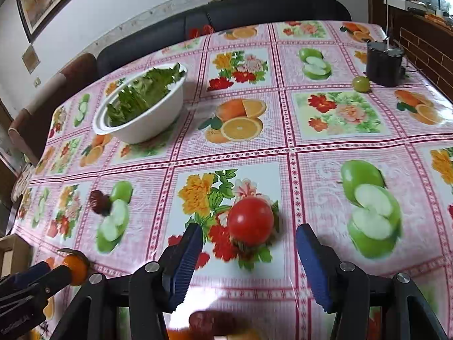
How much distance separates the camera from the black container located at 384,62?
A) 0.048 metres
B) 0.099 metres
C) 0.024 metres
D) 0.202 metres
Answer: D) 0.202 metres
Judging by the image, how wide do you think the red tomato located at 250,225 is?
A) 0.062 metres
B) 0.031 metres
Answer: B) 0.031 metres
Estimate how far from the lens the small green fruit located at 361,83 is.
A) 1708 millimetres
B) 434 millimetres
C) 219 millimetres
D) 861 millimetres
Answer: C) 219 millimetres
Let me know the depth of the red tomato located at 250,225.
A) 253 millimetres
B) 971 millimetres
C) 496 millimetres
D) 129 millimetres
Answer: D) 129 millimetres
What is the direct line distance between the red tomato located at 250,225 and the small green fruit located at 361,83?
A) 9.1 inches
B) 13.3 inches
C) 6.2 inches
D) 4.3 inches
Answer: A) 9.1 inches
